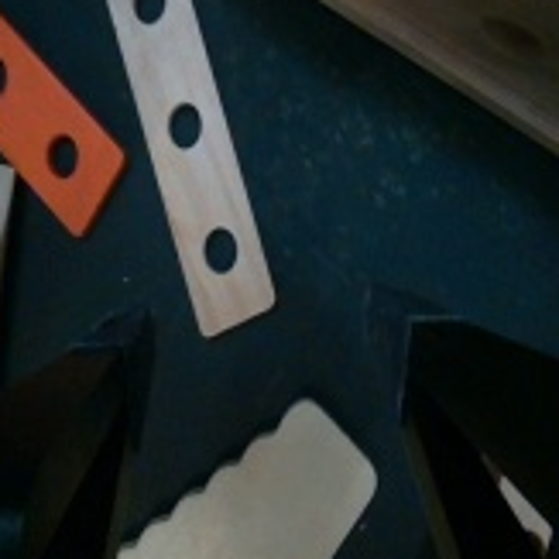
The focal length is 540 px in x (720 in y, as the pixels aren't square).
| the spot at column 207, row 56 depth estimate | 7.3 in |
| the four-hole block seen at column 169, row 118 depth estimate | 7.4 in |
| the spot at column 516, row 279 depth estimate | 7.4 in |
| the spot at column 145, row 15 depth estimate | 7.4 in |
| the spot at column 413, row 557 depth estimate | 7.7 in |
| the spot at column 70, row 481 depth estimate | 3.3 in |
